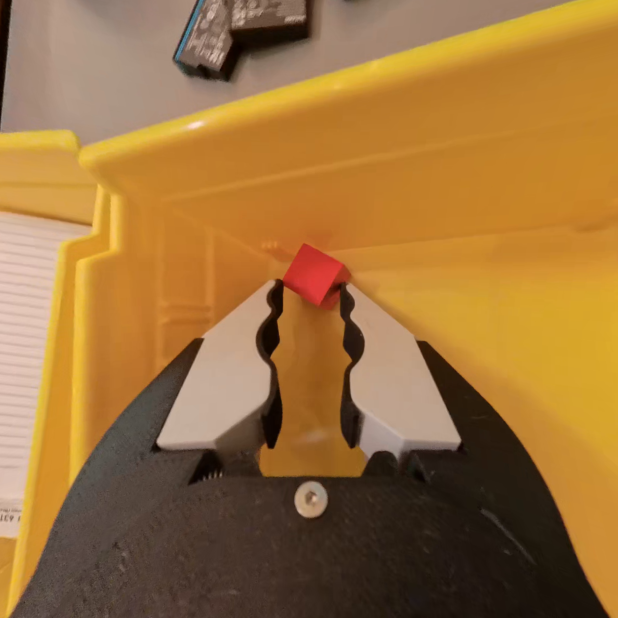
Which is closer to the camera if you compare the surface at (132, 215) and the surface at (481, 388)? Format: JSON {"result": "surface at (132, 215)"}
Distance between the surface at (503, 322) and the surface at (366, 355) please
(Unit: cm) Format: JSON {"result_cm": 9.5}
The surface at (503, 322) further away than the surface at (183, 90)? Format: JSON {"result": false}
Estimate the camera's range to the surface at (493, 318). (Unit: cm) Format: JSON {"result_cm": 13.9}
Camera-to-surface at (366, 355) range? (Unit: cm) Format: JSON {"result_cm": 8.8}
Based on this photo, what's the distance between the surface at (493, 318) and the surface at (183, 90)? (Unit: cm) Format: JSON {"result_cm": 26.1}
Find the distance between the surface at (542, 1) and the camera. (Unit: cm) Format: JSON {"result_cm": 14.0}
